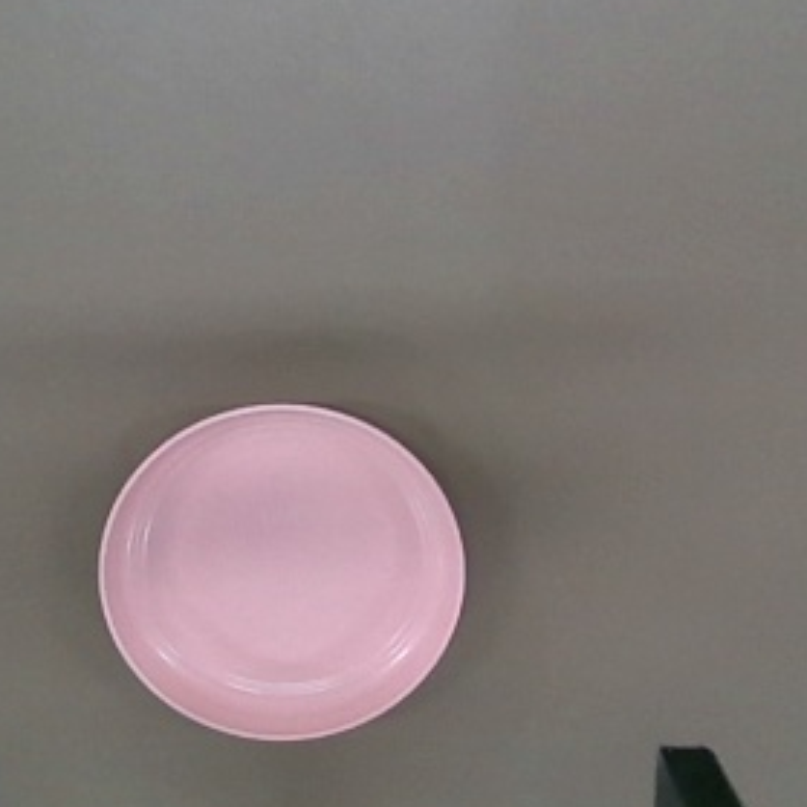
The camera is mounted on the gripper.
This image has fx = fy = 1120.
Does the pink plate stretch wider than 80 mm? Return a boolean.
true
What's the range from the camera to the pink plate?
Around 631 mm.
